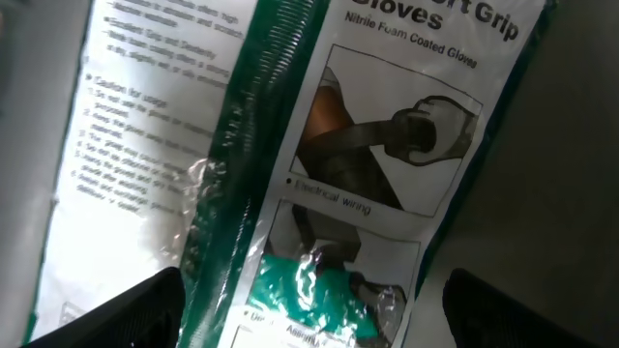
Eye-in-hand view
camera range to the spot at pixel (575, 43) - 9.4 cm.
distance between the glove package at (368, 165) and the spot at pixel (110, 168) - 8.2 cm.
